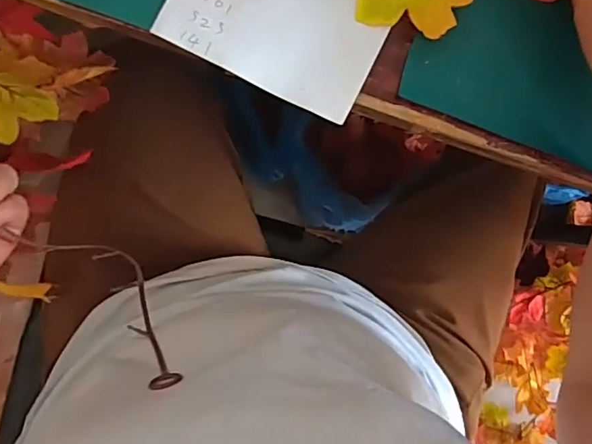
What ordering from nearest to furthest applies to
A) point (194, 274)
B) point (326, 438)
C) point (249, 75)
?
point (326, 438)
point (249, 75)
point (194, 274)

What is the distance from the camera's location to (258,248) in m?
0.604

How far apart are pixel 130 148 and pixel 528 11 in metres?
0.406

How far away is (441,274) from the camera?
0.561 meters

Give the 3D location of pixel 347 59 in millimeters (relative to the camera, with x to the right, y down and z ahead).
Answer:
(35, -112, 352)

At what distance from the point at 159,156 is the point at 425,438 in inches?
15.25

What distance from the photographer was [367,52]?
0.351 meters

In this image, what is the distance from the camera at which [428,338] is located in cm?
54.5

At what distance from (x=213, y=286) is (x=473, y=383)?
0.285 meters

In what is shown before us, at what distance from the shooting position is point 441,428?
29.2cm

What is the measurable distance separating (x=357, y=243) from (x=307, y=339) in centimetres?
27.9

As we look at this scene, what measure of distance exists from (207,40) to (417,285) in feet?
1.108

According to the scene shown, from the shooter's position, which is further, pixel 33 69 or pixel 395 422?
pixel 33 69

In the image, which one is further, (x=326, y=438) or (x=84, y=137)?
(x=84, y=137)

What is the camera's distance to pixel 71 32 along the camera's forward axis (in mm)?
600

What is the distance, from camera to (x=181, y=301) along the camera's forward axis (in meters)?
0.455

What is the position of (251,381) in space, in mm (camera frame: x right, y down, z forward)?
(-23, 89, 323)

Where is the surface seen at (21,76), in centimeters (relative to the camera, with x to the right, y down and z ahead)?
(-24.6, -13.5, 51.2)

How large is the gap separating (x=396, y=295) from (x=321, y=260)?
11.1 centimetres

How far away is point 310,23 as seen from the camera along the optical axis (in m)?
0.354

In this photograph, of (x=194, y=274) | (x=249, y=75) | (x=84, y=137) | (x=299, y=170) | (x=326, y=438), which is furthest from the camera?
(x=299, y=170)

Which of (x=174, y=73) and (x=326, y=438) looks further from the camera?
(x=174, y=73)

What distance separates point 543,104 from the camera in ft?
1.238
